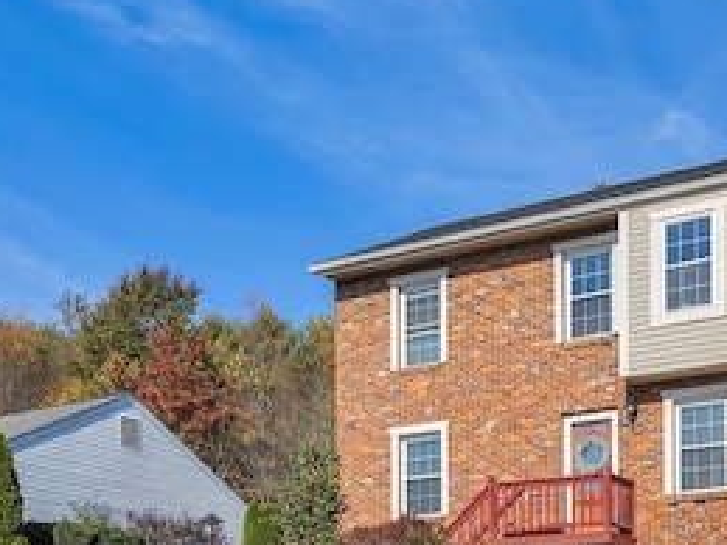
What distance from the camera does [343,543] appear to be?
21.9 metres

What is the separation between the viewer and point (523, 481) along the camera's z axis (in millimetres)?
21724

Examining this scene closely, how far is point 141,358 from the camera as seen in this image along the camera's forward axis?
50615 mm

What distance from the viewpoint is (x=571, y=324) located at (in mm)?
22590

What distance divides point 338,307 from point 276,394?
79.2 ft

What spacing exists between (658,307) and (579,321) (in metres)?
1.63

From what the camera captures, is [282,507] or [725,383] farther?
[282,507]

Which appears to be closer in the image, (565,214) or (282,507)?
(565,214)

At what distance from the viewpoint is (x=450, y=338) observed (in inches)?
944

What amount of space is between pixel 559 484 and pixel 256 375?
29662 millimetres

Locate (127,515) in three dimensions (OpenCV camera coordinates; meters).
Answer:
(-5.10, 5.28, 31.30)

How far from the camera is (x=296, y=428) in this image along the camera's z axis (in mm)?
46081

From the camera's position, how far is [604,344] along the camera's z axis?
72.1ft

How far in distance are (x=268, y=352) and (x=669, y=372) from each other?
32209mm

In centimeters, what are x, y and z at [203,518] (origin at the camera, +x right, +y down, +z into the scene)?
(-363, 559, 3264)

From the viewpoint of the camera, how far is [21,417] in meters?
31.6

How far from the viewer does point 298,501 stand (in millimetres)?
25630

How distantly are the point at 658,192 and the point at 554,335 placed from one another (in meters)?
2.90

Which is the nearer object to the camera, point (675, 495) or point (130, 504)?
point (675, 495)

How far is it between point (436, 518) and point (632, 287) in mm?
5084

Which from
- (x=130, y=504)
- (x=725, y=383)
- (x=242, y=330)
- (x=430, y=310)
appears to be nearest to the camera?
(x=725, y=383)

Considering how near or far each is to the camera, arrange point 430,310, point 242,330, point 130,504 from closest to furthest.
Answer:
point 430,310 → point 130,504 → point 242,330

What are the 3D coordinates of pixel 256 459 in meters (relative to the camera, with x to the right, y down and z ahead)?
(-3.46, 6.10, 46.83)
